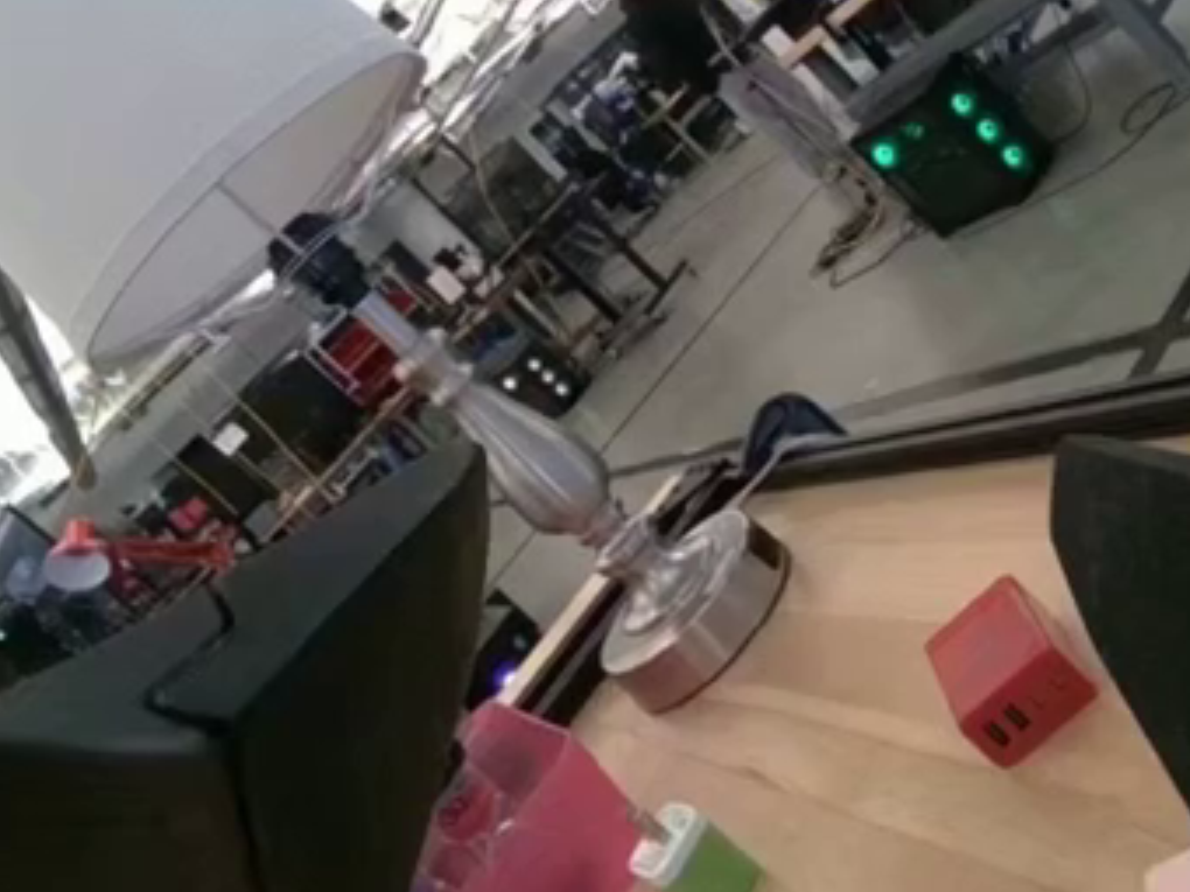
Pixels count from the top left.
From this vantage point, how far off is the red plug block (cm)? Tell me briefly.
Looks like 39.3 cm.
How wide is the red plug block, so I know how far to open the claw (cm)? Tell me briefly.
roughly 4.4 cm
